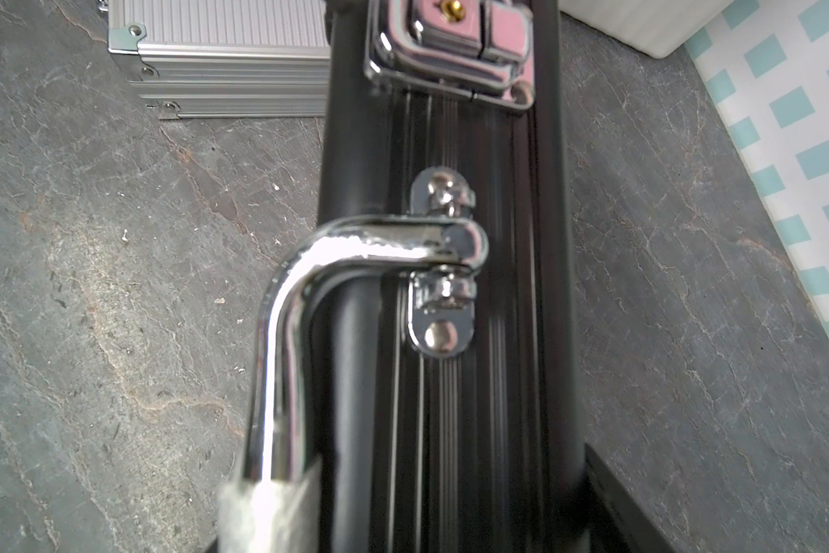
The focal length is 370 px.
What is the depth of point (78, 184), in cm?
25.3
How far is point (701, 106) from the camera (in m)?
0.419
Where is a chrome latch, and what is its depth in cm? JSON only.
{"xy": [450, 32], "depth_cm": 7.9}
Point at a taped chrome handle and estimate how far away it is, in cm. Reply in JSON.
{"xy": [355, 246], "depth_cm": 6.5}
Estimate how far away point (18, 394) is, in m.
0.223
